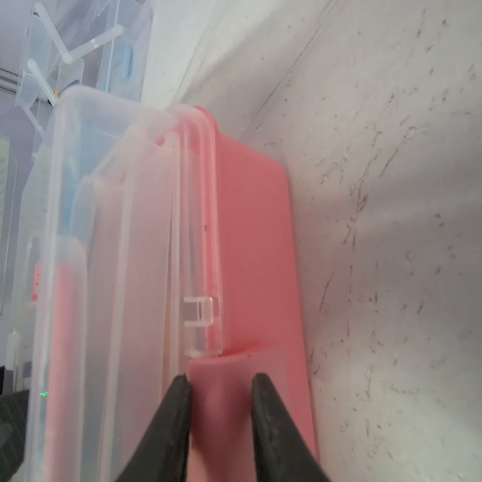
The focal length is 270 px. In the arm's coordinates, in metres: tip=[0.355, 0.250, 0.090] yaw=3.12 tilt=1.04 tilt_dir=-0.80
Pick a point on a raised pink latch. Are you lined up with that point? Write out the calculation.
Raised pink latch: pixel (225, 375)
Spot straight below the gripper: (219, 390)
Offset right in the picture: about 0.007 m
Offset up in the picture: about 0.006 m
Picture right, in the arm's axes = (cos(yaw), sin(yaw)) = (cos(3.12), sin(3.12)) = (-1.000, 0.022)
Picture up, in the arm's axes = (-sin(yaw), cos(yaw)) = (-0.022, -1.000)
Move = offset right * picture right + offset up * picture up = 0.007 * (-1.000, 0.022) + 0.006 * (-0.022, -1.000) = (-0.007, -0.006) m
Target = tip + move = (0.355, 0.250) + (-0.007, -0.006) = (0.348, 0.244) m
Distance to move = sqrt((-0.007)^2 + (-0.006)^2) = 0.009 m
Lined up (within 0.02 m)? 0.009 < 0.02, so yes
